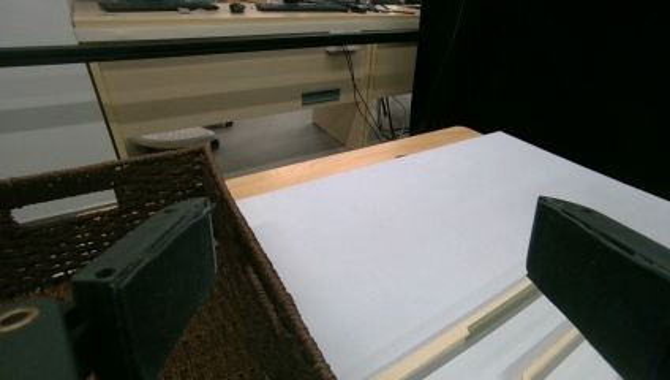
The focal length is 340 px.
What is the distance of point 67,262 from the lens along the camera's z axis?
0.338 metres

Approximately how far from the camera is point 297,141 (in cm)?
207.8

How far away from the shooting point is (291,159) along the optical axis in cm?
187.9

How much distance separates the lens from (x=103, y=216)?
337 millimetres

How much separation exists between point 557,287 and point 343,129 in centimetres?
200.4

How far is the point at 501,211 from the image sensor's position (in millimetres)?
488

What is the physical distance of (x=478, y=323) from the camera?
1.062 feet

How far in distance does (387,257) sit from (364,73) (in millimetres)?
1481

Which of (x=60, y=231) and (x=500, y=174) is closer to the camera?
(x=60, y=231)

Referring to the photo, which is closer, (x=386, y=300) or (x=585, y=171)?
(x=386, y=300)

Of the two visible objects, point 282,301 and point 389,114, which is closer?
point 282,301

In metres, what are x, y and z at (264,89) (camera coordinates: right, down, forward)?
(-0.321, -0.455, 1.551)

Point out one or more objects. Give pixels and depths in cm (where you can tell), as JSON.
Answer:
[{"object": "hanger", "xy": [465, 328]}, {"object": "white table", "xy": [395, 230], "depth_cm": 44.2}]

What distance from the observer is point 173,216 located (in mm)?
81

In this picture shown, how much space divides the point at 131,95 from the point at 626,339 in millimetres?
1505

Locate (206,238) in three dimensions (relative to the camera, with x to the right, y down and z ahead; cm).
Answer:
(-3.3, 1.2, 8.7)

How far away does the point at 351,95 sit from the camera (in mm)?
1771

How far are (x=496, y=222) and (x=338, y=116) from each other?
167.6 centimetres
